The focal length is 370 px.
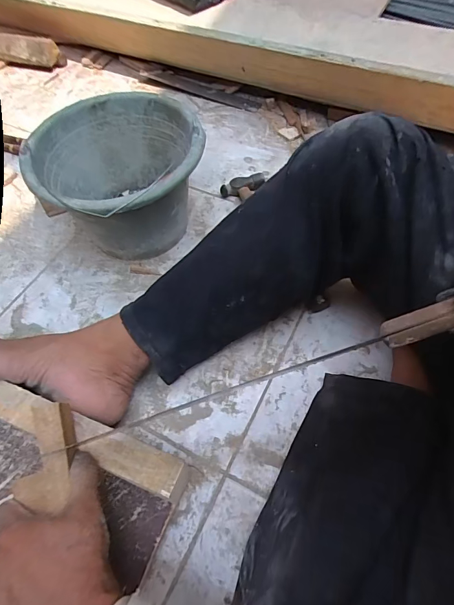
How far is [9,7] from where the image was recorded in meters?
0.890

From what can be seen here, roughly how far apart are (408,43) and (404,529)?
2.743 ft

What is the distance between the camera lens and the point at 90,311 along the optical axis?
1.793ft

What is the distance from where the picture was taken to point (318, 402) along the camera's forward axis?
0.444 metres

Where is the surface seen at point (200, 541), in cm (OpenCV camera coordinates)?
(-2.9, 25.6, 39.2)

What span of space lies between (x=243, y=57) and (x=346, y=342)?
589mm

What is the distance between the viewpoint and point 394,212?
14.50 inches

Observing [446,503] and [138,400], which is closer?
[446,503]

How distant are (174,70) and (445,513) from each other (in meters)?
0.991

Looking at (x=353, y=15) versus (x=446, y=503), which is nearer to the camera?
(x=446, y=503)

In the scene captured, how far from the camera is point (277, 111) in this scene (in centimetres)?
78.4

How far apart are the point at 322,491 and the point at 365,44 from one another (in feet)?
2.670

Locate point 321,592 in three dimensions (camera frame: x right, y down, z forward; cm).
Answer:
(7.3, 22.4, 28.2)

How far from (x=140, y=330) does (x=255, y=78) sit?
2.027ft

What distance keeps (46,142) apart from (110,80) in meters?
0.481

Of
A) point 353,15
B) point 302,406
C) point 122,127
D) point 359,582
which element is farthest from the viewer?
point 353,15

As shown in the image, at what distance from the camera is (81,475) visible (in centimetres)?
33.5

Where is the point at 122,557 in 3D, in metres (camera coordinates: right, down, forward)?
(-0.104, 0.254, 0.365)

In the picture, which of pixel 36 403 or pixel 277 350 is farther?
pixel 277 350

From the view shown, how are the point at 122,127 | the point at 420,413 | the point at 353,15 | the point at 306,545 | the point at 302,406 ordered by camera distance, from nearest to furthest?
the point at 306,545 → the point at 420,413 → the point at 302,406 → the point at 122,127 → the point at 353,15

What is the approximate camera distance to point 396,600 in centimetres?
27.2

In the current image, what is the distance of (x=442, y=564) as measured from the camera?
292 mm

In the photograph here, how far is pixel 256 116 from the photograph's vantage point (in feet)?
2.581
